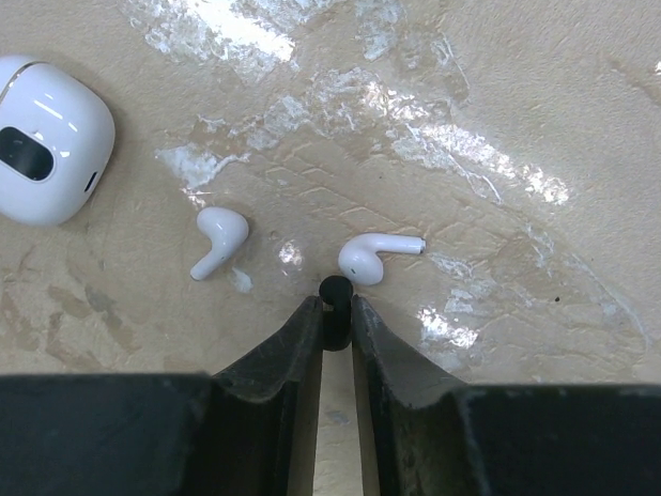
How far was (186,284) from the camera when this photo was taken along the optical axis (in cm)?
16.7

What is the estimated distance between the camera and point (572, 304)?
157mm

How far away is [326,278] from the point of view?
15.7 centimetres

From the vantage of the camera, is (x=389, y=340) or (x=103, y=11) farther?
(x=103, y=11)

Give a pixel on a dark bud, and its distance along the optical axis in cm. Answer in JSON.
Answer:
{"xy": [332, 293], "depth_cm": 15.2}

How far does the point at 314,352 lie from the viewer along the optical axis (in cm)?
10.7

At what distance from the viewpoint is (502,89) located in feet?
0.47

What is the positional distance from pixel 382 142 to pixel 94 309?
13.2 cm

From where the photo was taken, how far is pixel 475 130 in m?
0.15

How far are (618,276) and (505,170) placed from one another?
0.06 m

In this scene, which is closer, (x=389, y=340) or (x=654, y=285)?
(x=389, y=340)

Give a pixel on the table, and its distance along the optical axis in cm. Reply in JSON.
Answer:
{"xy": [524, 99], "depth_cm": 14.4}

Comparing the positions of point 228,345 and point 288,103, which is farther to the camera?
point 228,345

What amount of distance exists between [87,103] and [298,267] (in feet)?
0.30

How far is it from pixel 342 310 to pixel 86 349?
111mm

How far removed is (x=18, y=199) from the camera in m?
0.14

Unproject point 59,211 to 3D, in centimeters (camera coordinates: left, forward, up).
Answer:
(9.4, 14.7, 1.3)

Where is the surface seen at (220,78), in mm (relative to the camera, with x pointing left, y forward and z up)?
(39, 150, 60)

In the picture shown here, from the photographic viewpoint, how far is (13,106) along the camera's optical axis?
0.440 ft
